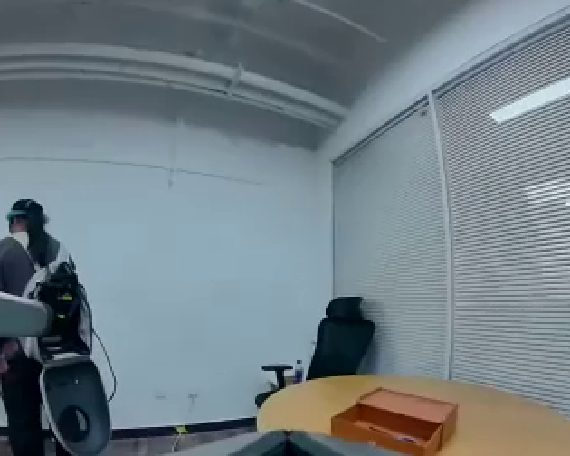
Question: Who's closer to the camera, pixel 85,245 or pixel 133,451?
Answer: pixel 133,451

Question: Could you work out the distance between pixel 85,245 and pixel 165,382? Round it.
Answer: about 1.3 metres

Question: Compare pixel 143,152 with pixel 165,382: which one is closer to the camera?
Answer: pixel 165,382

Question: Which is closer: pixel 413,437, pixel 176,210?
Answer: pixel 413,437

